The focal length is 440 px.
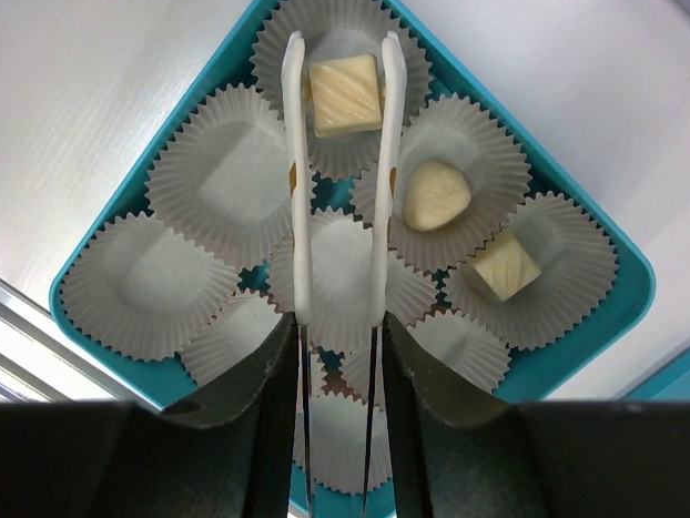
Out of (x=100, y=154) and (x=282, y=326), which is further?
(x=100, y=154)

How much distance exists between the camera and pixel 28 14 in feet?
0.65

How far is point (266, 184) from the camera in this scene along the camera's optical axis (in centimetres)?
21.2

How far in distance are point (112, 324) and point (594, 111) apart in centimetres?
24.3

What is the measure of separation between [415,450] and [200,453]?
31 millimetres

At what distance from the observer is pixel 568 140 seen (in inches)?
7.92

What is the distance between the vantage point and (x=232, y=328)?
0.745 feet

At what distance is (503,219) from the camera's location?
183 millimetres

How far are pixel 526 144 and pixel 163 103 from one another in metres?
0.16

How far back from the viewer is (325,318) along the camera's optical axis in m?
0.21

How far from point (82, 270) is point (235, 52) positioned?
0.11 meters

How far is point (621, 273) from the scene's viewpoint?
0.18 m

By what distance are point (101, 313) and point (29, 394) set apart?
0.374ft

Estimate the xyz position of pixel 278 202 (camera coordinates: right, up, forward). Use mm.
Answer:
(-33, 28, 214)

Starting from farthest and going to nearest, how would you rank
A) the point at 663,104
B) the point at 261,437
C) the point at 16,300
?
the point at 16,300 → the point at 663,104 → the point at 261,437

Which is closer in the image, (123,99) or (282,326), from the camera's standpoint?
(282,326)

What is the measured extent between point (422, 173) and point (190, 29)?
12.4 cm

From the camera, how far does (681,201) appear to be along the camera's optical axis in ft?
0.68

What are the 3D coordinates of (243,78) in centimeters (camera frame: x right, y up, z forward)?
(-4.3, 7.6, 18.2)

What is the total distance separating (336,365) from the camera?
21.1cm

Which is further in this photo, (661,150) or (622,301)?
(661,150)

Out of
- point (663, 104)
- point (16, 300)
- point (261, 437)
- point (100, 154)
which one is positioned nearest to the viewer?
point (261, 437)

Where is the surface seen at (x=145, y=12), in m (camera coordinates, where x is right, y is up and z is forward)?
(-0.090, 0.112, 0.196)
